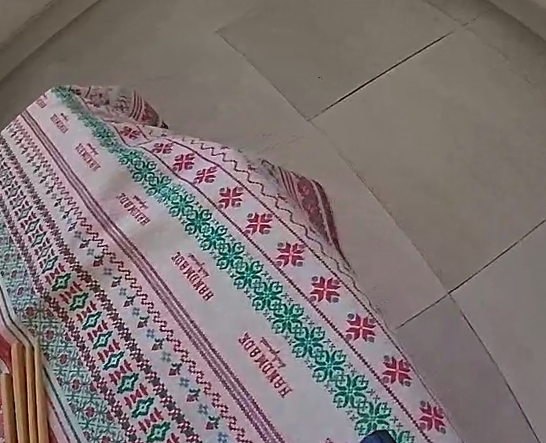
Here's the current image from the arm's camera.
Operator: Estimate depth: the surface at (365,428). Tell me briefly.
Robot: The estimated depth of the surface at (365,428) from the camera is 202 mm.
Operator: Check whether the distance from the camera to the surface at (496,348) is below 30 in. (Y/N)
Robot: Y
